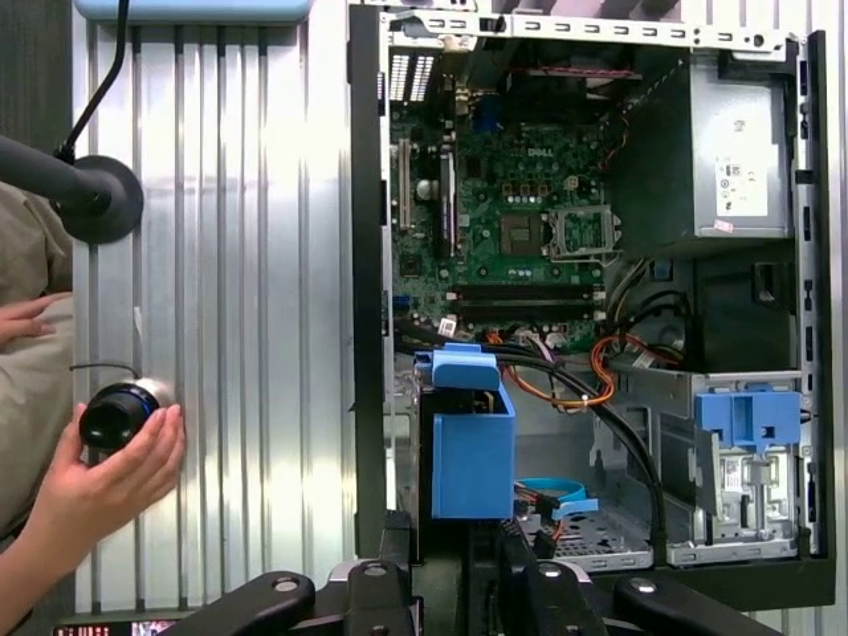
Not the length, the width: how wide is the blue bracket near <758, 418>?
About 4.3 centimetres

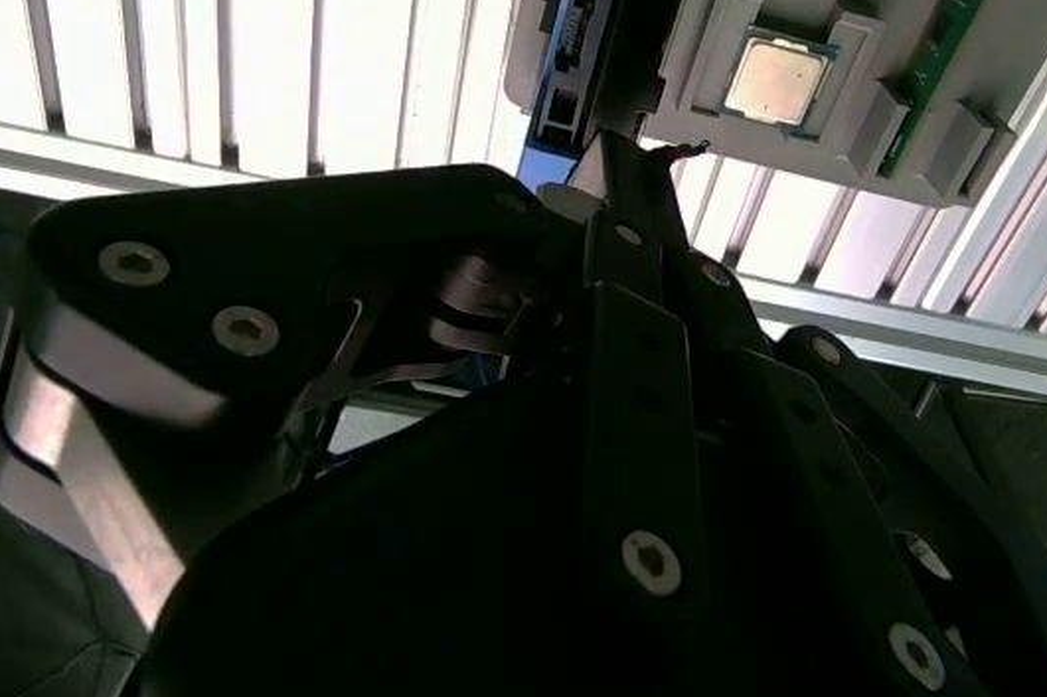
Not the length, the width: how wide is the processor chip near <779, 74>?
About 3.2 centimetres

